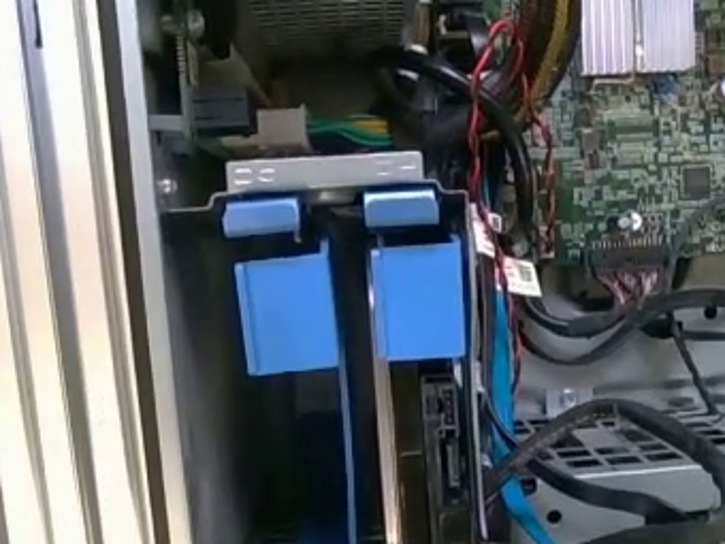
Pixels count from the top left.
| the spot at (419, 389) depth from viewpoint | 0.199 metres. |
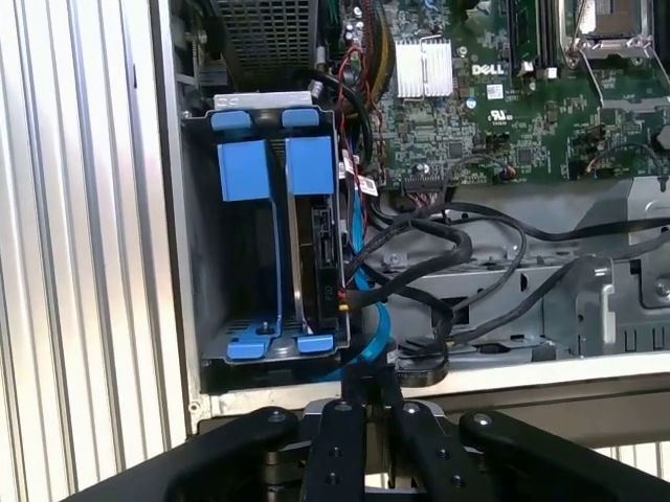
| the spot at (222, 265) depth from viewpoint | 0.257 metres. |
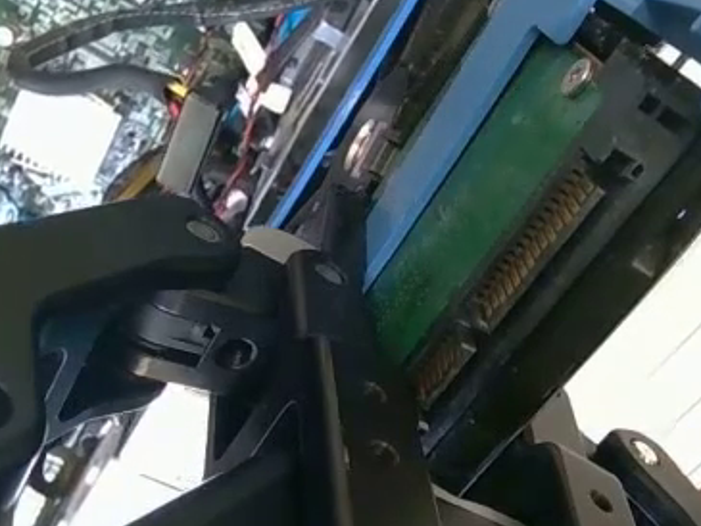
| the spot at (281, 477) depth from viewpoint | 0.083 metres. |
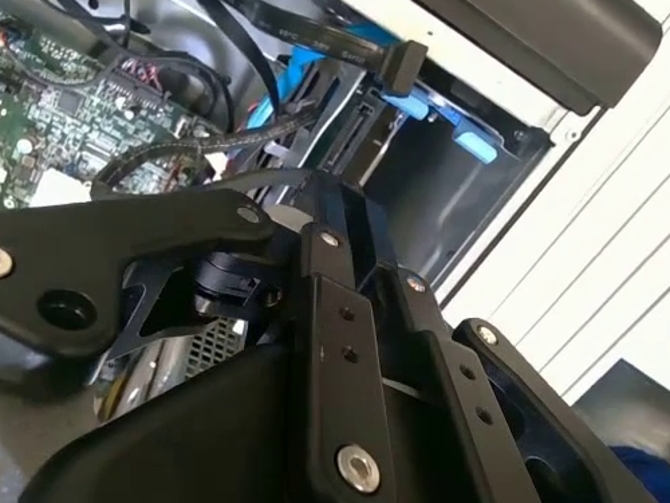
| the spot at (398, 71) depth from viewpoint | 0.136 metres. |
